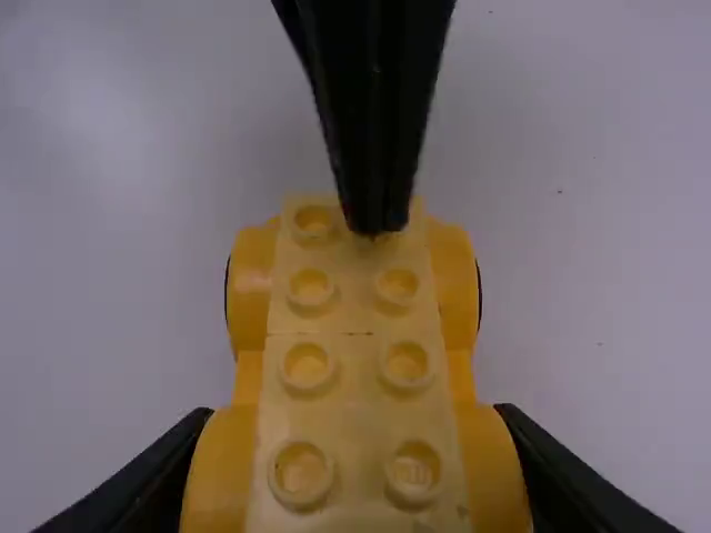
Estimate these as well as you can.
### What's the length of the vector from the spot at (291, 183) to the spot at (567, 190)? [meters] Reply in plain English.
The distance separating the spot at (291, 183) and the spot at (567, 190) is roughly 0.101 m.

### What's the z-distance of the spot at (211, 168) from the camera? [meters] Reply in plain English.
The camera sees the spot at (211, 168) at a depth of 0.166 m.

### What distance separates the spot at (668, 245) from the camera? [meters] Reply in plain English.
The camera is separated from the spot at (668, 245) by 0.142 m.

